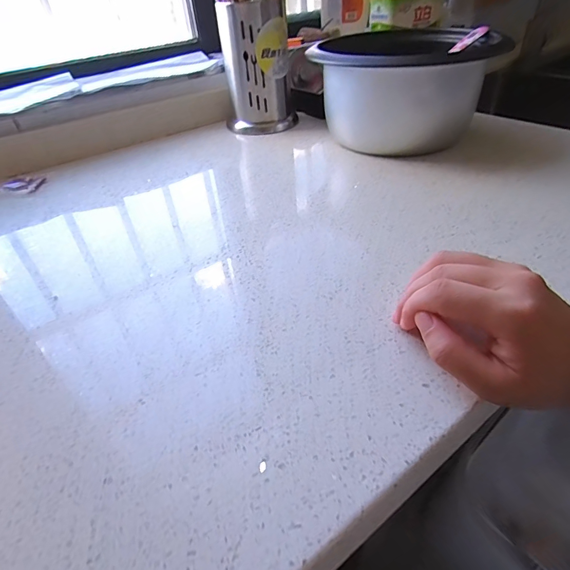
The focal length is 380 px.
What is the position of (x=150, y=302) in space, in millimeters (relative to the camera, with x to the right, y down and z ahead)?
(-106, 14, 298)

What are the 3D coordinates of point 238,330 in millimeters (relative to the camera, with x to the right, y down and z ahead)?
(-33, 32, 267)

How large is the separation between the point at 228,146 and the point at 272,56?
0.463 ft

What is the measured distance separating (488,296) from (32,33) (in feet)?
2.81

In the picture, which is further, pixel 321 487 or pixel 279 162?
pixel 279 162

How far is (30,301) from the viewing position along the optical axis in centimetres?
30.7

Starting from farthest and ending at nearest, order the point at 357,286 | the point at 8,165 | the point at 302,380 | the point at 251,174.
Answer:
the point at 8,165 → the point at 251,174 → the point at 357,286 → the point at 302,380

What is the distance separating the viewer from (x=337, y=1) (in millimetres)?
755

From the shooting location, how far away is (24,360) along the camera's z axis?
0.846 ft

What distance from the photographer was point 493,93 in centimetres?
88.0

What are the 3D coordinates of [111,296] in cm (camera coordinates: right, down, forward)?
(-14.1, 0.9, 30.8)

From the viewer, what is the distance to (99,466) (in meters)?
0.20

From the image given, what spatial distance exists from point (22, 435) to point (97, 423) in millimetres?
42

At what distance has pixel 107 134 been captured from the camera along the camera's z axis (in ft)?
1.92

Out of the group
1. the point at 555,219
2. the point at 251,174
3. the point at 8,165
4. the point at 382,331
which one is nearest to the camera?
the point at 382,331

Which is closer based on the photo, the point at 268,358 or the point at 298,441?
the point at 298,441

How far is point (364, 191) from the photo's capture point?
1.357 feet

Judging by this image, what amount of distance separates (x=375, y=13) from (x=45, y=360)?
0.75m

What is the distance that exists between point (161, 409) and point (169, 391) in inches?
0.50

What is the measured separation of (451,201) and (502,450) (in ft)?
0.76

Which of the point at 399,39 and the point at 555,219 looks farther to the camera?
the point at 399,39

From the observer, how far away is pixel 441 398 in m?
0.21

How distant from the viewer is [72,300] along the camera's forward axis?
0.31 meters
